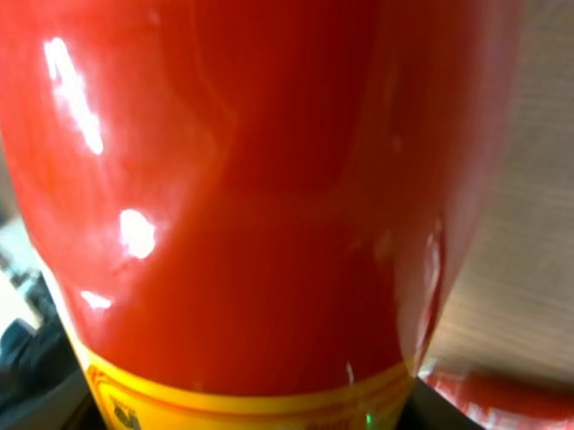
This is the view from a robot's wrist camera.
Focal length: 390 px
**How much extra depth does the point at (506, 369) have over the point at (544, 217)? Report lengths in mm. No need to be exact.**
38 mm.

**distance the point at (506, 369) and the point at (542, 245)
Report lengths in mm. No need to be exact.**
58 mm.

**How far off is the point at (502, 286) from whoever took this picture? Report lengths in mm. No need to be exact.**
127 mm.

